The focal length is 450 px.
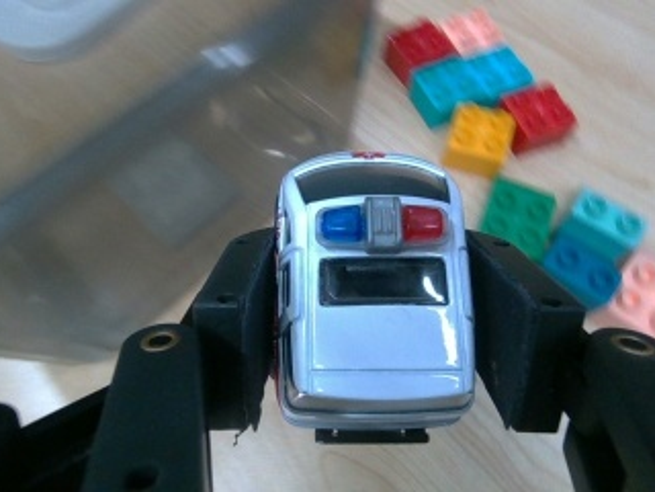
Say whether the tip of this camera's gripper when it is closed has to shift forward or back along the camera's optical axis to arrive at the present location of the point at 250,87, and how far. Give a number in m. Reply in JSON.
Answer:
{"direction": "forward", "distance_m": 0.020}

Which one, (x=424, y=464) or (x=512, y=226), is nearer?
(x=424, y=464)

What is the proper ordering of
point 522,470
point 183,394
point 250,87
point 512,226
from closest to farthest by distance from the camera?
point 183,394 → point 250,87 → point 522,470 → point 512,226

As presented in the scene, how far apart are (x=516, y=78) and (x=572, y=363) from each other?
23.1 cm

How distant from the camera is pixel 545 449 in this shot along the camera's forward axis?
193 mm

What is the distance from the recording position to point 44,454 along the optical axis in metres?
0.06

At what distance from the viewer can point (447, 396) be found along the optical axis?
0.245ft

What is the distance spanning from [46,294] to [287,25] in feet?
0.36

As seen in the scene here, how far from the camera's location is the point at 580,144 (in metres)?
0.26

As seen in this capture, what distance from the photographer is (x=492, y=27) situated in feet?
0.91

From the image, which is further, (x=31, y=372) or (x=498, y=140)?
(x=498, y=140)

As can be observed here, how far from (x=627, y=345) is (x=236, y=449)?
17.1cm

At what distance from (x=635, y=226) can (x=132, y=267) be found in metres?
0.22

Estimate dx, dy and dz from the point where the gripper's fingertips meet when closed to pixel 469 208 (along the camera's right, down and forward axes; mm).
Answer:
(70, -27, 132)

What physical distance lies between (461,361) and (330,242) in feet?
0.10

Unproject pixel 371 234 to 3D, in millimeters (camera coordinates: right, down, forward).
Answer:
(8, -2, 82)

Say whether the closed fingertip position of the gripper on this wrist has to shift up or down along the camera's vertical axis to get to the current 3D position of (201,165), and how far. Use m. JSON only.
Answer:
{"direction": "up", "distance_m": 0.033}

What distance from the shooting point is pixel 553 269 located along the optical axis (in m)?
0.20

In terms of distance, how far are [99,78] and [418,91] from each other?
0.674 feet

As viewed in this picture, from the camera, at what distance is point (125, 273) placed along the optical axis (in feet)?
0.55

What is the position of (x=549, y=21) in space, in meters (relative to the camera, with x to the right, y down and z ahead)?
(0.153, -0.154, 0.305)

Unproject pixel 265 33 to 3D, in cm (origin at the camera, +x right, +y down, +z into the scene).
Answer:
(-1.8, -5.9, 12.4)

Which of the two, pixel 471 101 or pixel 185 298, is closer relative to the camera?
pixel 185 298

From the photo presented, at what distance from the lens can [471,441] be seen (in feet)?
0.64

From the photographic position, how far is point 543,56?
291mm

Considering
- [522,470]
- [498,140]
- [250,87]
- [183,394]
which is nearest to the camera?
[183,394]

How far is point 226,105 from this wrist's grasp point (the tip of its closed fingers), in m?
0.06
